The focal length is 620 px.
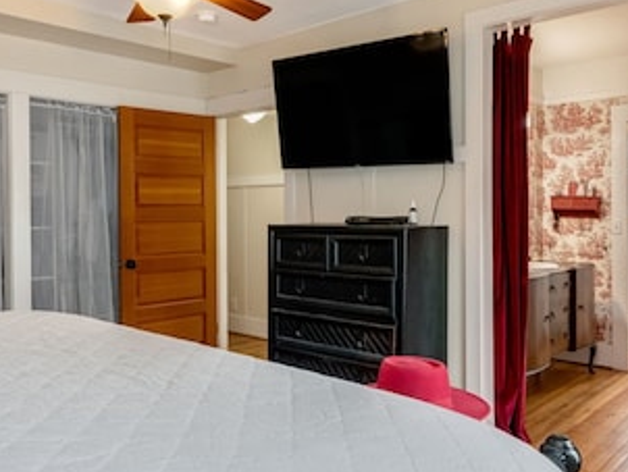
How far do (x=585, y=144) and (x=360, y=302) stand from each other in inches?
116

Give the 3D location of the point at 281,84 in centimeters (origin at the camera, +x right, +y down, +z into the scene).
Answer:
(-21, -99, 400)

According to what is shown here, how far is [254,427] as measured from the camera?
1.16 meters

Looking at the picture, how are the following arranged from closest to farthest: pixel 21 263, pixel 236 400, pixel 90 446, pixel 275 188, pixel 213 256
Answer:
pixel 90 446 < pixel 236 400 < pixel 21 263 < pixel 213 256 < pixel 275 188

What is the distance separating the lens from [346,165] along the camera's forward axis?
3.79 meters

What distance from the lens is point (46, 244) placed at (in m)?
4.06

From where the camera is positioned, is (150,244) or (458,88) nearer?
(458,88)

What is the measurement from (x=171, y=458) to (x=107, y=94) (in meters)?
3.74

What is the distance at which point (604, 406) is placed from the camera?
4058mm

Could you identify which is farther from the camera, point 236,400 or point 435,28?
point 435,28

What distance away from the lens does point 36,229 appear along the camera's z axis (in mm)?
4008

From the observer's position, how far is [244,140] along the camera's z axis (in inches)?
252

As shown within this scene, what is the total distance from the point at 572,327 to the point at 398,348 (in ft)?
7.13

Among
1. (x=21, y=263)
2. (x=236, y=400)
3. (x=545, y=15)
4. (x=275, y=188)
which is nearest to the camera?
(x=236, y=400)

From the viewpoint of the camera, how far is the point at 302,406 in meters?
1.27

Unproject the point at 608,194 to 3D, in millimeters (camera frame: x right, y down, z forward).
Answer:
(2350, -336, 4966)

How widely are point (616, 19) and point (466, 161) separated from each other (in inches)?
61.5

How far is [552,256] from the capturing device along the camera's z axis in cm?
530

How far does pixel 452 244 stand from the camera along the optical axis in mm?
3456

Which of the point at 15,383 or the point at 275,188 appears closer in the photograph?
the point at 15,383

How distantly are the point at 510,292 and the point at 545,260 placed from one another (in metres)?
2.04

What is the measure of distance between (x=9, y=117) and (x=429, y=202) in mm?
2636

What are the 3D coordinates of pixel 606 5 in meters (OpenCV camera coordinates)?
(1.38, -1.09, 2.91)
